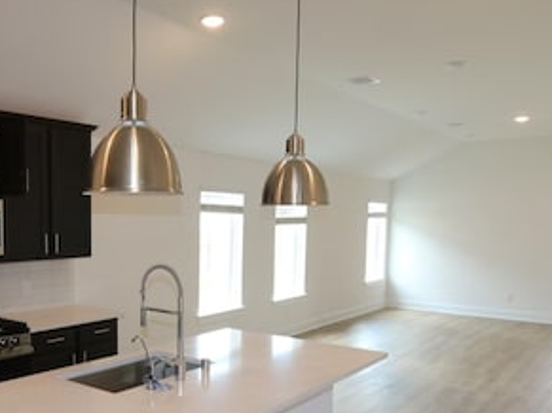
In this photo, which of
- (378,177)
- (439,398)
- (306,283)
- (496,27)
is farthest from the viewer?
(378,177)

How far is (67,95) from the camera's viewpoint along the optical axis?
4.20 metres

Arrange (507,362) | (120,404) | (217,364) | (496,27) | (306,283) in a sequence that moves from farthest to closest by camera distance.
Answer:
1. (306,283)
2. (507,362)
3. (496,27)
4. (217,364)
5. (120,404)

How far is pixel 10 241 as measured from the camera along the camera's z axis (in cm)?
395

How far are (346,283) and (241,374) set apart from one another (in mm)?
6975

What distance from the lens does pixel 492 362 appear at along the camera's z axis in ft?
23.0

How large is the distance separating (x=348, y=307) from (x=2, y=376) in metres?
6.81

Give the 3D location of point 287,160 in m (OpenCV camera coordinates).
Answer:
(0.04, -0.22, 3.04)

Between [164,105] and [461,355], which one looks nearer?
[164,105]

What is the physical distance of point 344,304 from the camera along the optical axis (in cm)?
954

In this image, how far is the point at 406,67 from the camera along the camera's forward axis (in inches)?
202

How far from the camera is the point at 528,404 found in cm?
552

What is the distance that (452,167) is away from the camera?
10.5m

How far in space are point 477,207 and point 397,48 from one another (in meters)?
6.28

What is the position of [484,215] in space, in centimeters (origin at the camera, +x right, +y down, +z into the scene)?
(324, 20, 1024)

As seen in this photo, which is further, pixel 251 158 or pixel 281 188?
pixel 251 158

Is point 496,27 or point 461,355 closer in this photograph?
point 496,27

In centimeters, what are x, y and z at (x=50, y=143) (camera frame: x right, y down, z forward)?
(-169, -48, 425)

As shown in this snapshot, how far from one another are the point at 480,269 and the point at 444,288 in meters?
0.65

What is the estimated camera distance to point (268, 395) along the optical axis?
2419mm

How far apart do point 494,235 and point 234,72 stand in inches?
263

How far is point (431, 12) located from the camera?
3.85 meters

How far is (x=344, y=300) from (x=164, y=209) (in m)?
4.54
